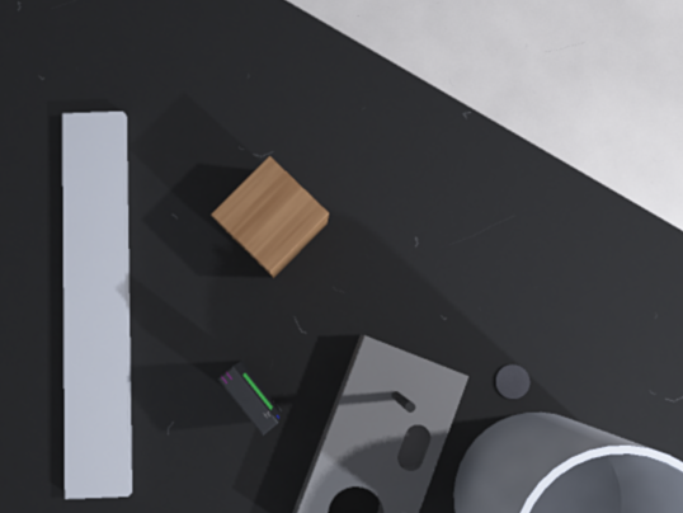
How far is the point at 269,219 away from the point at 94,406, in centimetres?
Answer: 14 cm
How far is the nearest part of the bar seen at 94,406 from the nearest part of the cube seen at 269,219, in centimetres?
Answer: 5 cm
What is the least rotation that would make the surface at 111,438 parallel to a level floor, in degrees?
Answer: 0°
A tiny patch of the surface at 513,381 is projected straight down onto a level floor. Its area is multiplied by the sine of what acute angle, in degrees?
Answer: 90°
